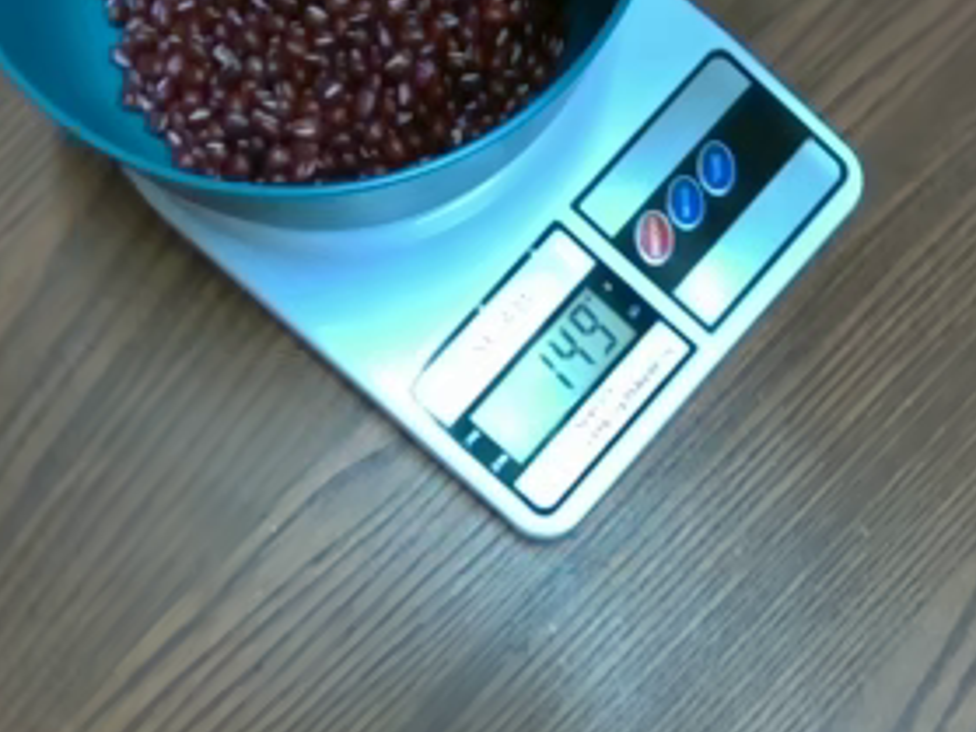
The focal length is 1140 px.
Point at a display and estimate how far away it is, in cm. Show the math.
Location: (585, 337)
Edge pixels: (495, 444), (611, 308)
Apparent size = √((611 − 495)² + (444 − 308)²) = 179 px
Actual size ≈ 5.2 cm
Depth = focal length × actual size / apparent size = 1140 × 5.2 / 179 = 33.1 cm
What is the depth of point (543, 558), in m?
0.34
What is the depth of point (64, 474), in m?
0.34
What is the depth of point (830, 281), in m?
0.35
